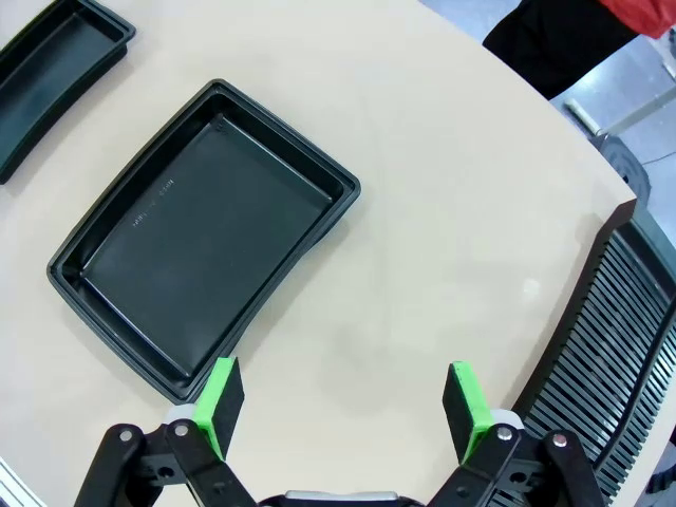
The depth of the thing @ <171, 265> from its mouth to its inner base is 3.0 centimeters.
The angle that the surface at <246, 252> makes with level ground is 1 deg.
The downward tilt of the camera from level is 77 deg.
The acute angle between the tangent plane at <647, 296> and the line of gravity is 87 deg.
